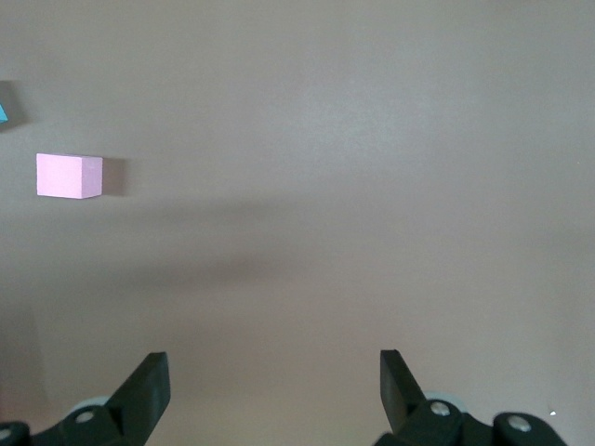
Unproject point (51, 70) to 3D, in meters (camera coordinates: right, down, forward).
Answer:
(-0.369, -0.230, 0.530)

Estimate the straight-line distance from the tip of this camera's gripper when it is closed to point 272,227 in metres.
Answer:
0.422

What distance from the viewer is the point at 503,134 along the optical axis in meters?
0.562

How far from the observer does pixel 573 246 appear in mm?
597

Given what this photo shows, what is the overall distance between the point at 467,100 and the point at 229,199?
40.1 cm

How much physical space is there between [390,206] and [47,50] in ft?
1.861

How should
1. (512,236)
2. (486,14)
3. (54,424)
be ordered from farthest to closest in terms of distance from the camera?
(54,424), (512,236), (486,14)

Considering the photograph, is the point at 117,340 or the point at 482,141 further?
the point at 117,340

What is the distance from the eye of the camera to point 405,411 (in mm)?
115

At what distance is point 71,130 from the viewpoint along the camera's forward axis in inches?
21.51

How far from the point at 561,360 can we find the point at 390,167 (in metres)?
0.468

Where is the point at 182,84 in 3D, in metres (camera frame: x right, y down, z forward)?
(-0.176, -0.212, 0.539)

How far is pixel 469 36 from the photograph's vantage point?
0.537 metres

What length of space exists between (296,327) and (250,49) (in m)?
0.448

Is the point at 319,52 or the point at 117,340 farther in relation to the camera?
the point at 117,340

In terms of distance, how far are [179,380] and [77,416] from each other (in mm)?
586

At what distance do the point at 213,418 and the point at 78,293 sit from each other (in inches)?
12.58

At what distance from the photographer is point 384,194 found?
576mm

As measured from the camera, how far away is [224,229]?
1.902 feet

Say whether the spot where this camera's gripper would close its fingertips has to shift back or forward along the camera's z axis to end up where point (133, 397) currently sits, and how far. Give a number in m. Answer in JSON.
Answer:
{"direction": "back", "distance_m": 0.048}

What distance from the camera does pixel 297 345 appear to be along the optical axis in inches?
24.32

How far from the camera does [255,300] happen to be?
60.2 centimetres

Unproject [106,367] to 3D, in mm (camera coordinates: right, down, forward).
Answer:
(-335, 248, 618)

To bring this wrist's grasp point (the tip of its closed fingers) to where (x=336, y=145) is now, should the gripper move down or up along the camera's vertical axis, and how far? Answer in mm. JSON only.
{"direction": "up", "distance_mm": 183}

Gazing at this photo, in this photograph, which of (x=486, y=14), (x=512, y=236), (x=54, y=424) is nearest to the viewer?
(x=486, y=14)

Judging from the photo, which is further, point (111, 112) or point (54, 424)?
point (54, 424)

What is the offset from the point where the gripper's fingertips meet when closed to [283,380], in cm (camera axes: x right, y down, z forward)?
(-1.8, 21.4, 46.5)
